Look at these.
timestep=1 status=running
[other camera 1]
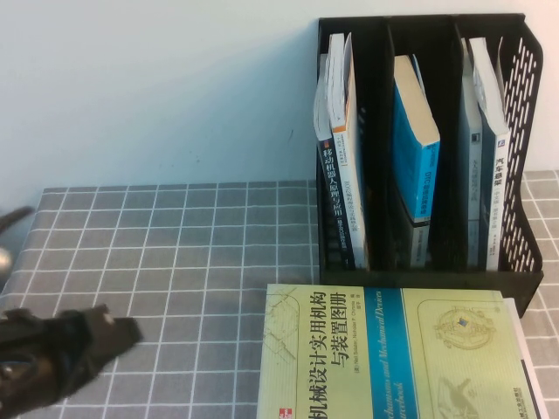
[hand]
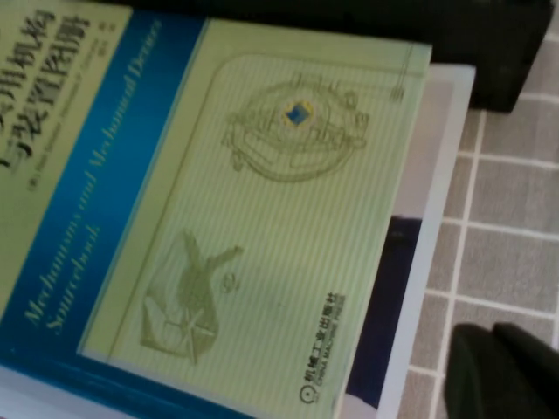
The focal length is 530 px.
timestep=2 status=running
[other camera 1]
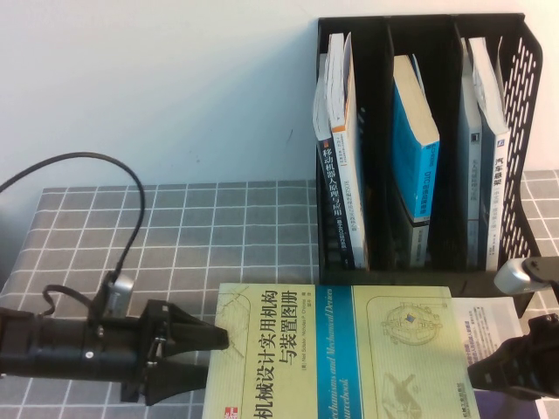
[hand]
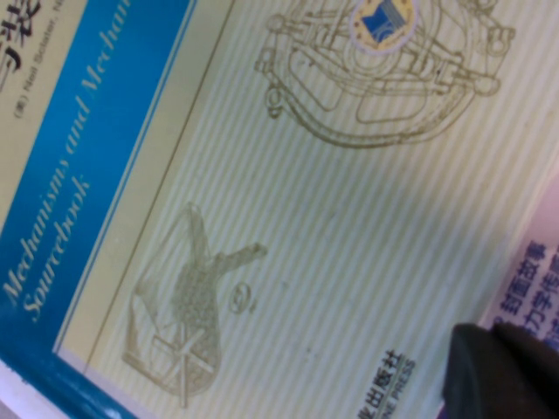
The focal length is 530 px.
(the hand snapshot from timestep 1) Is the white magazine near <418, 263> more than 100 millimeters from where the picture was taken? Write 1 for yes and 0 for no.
1
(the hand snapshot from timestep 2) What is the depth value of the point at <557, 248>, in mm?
About 119 millimeters
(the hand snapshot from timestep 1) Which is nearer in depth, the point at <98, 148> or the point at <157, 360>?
The point at <157, 360>
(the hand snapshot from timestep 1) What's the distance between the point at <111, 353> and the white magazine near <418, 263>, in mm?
About 143 millimeters
